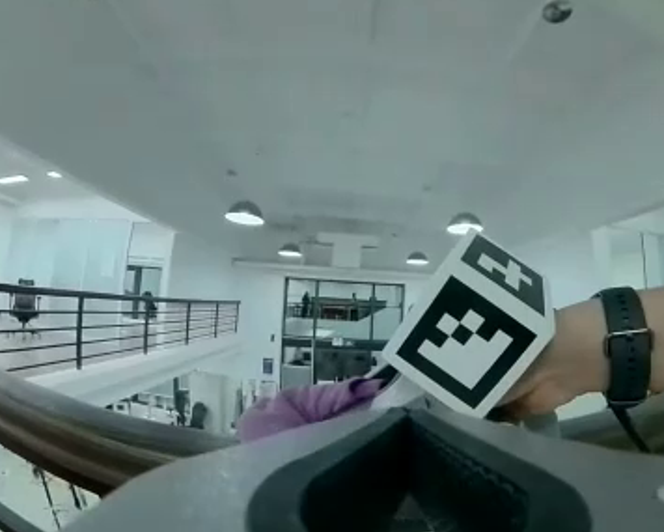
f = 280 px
range to pixel (x=163, y=346) - 4.73 meters
depth at pixel (x=562, y=279) - 3.14 meters
depth at pixel (x=601, y=243) - 2.55 meters
greater camera distance (pixel (x=506, y=71), pixel (x=222, y=157)) - pixel (x=222, y=157)
depth at pixel (x=526, y=25) - 1.69 meters
